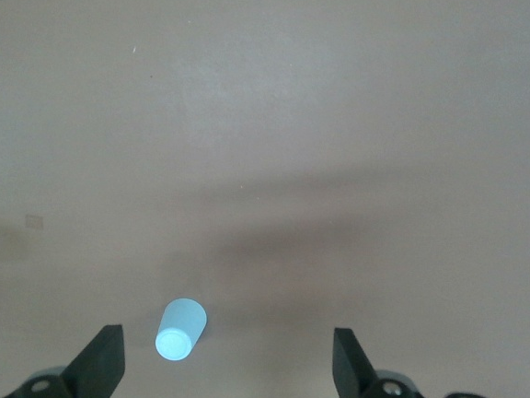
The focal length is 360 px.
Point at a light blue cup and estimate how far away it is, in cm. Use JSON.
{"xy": [184, 318], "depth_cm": 56.8}
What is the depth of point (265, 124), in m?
0.548
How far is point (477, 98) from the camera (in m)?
0.532
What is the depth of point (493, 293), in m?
0.602
